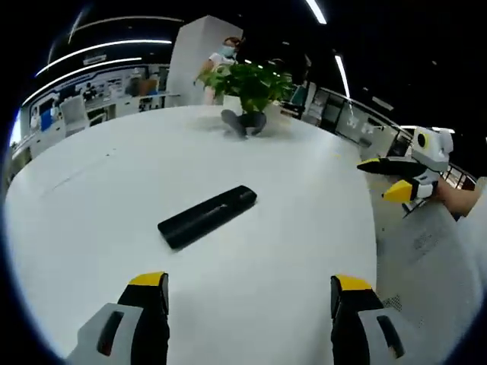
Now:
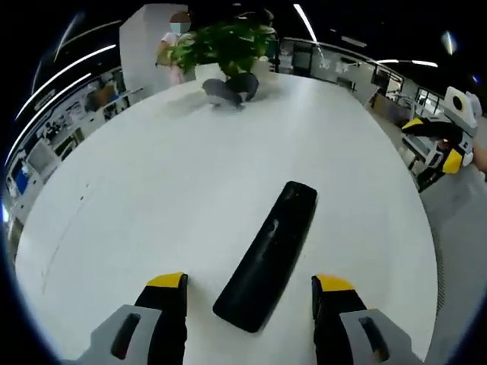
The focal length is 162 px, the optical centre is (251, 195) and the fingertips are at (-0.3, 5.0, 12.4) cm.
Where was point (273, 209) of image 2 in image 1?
[221, 195]
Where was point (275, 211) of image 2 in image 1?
[224, 198]
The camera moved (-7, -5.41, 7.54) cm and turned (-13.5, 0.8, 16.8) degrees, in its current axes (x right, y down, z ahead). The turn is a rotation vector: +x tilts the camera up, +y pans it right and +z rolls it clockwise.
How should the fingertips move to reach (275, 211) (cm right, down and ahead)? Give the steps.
In image 1: (224, 198)
Lens distortion: small
Corrected for the turn = (224, 198) rotated by (13.5, -0.8, -16.8) degrees = (218, 168)
Disparity in x = 218 - 275 = -57 px
Pixels from centre = 218 - 251 = -33 px
Depth = (focal length * move right - pixels from centre * move ahead) / disparity = (162 * (-7) - (-33) * 7.54) / (-57) = (-1134 - (-248.82)) / (-57) = -885.18 / (-57) = 15.5 cm
Right of the camera = (x - centre x) * depth / focal length = (275 - 251) * 15.5 / 162 = 2.3 cm
Down from the camera = (y - centre y) * depth / focal length = (211 - 195) * 15.5 / 162 = 1.5 cm
From the fingertips = (right, down, depth) - fingertips = (2.3, 1.5, 15.5) - (-0.3, 5.0, 12.4) = (2.6, -3.5, 3.1) cm
Between the fingers? no
